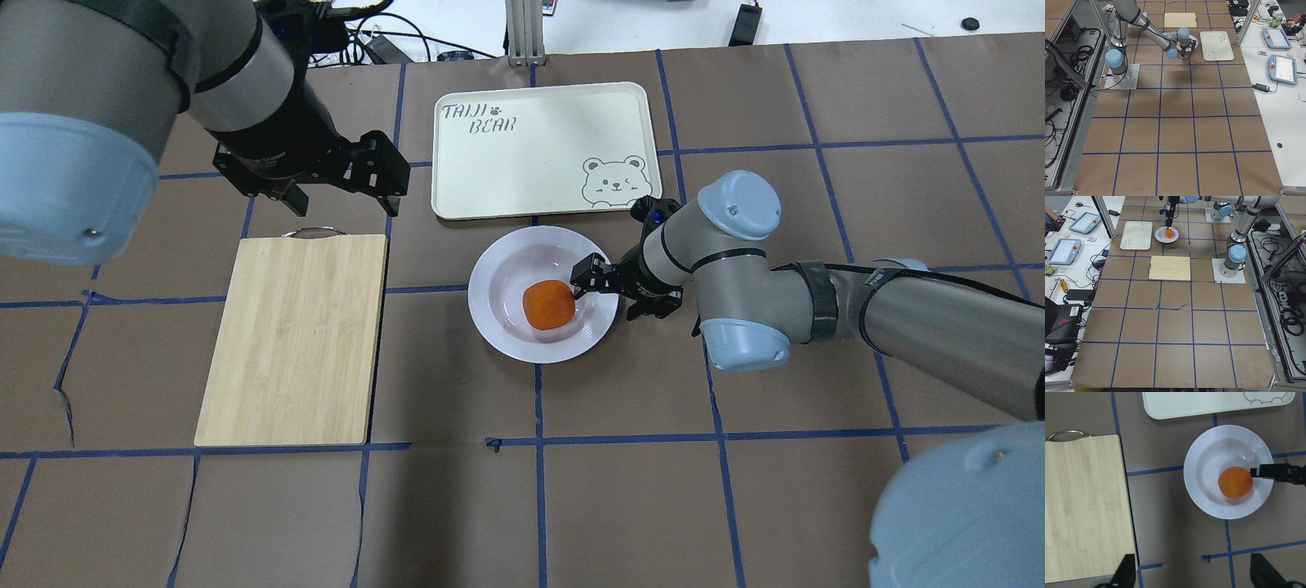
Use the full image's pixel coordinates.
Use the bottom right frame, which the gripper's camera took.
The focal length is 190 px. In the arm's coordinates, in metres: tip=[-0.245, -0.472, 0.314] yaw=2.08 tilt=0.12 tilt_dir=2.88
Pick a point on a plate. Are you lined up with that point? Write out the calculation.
Plate: pixel (1208, 453)
Spot straight below the gripper: (1172, 510)
Gap right in the picture ≈ 0.092 m
Gap up in the picture ≈ 0.140 m
Picture right, in the arm's axes = (cos(yaw), sin(yaw)) = (cos(2.08), sin(2.08)) = (-0.487, 0.873)
Picture up, in the arm's axes = (-sin(yaw), cos(yaw)) = (-0.873, -0.487)
Move = gap right · picture right + gap up · picture up = 0.092 · (-0.487, 0.873) + 0.140 · (-0.873, -0.487) = (-0.167, 0.012) m
New position = tip + move = (-0.245, -0.472) + (-0.167, 0.012) = (-0.412, -0.460) m
Distance to move = √((-0.167)² + 0.012²) = 0.167 m
Lined up (within 0.02 m)? 0.167 ≥ 0.02, so no
